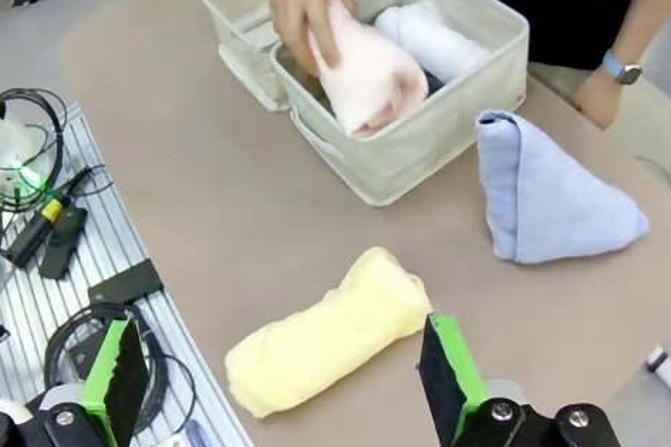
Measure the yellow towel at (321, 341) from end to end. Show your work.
Actual size ≈ 22.8 cm
Opposite edges: (237, 402), (413, 276)
Size in pixels = √((413 - 237)² + (402 - 276)²) = 216 px
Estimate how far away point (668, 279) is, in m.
0.49
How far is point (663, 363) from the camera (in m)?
1.15
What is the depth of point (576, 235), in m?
0.50
